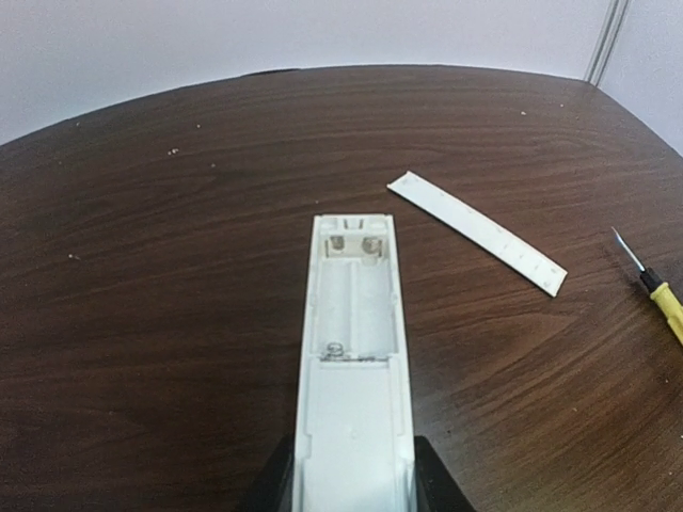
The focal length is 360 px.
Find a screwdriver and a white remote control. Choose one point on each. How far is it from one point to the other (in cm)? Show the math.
Screwdriver: at (653, 286), depth ≈ 21.4 cm
White remote control: at (352, 363), depth ≈ 9.3 cm
Gap across the image ≈ 23.9 cm
Depth gap = 21.4 − 9.3 = 12.1 cm
Straight-line distance = √(gap across the image² + depth gap²) = √(23.9² + 12.1²) = 26.8 cm
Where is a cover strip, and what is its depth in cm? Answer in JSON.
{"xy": [478, 230], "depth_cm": 25.1}
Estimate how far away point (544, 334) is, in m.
0.201
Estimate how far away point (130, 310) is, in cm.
19.6
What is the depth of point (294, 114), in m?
0.351
